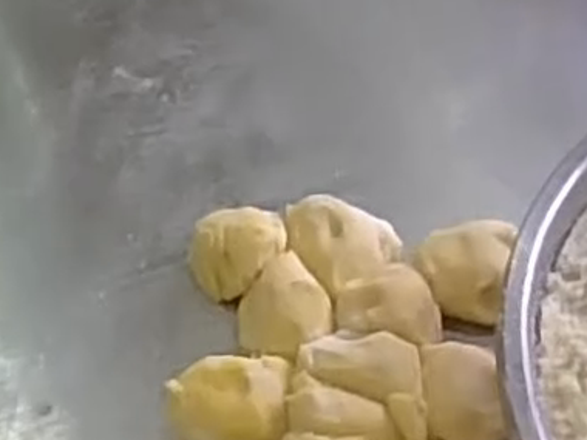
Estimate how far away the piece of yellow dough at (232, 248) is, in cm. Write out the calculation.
Endpoints: (189, 247), (286, 247)
True size ≈ 4.9 cm
Size in pixels = 286 - 189 = 97 px
Focal length ≈ 1050 px
Depth = focal length * true size / size in pixels = 1050 * 4.9 / 97 = 53.0 cm
